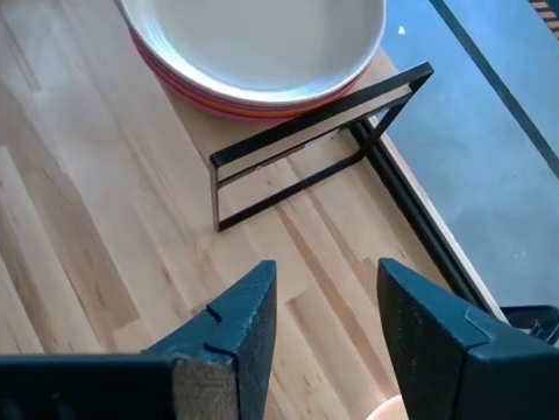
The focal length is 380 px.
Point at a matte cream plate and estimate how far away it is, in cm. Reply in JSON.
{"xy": [269, 53], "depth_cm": 29.1}
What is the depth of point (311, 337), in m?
0.410
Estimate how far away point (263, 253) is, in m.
0.425
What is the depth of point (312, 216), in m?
0.450
